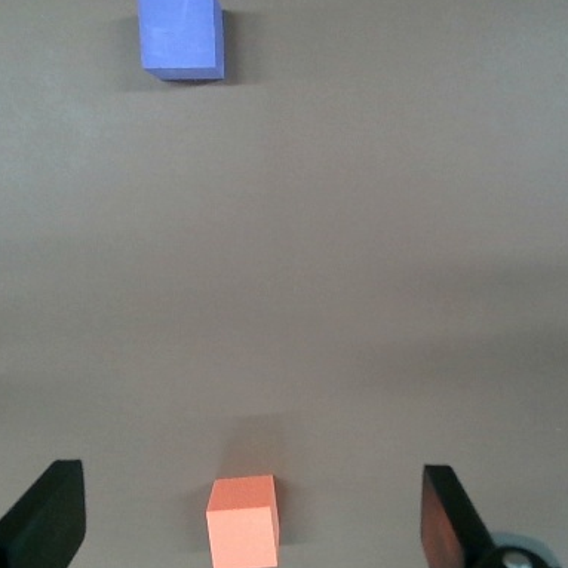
<question>gripper-frame offset to the purple block at (181, 34)? Tell me briefly.</question>
<answer>77 millimetres left, 208 millimetres up and 317 millimetres forward in the gripper frame.</answer>
<question>Give me the in-plane correction for aiming the gripper at the orange block at (243, 521). Tell me briefly.</question>
<answer>Move 34 millimetres left and 219 millimetres down to align with the orange block at (243, 521).</answer>
<question>What distance is the orange block at (243, 521) from the camera at? Tell me briefly.</question>
<answer>533 millimetres.</answer>
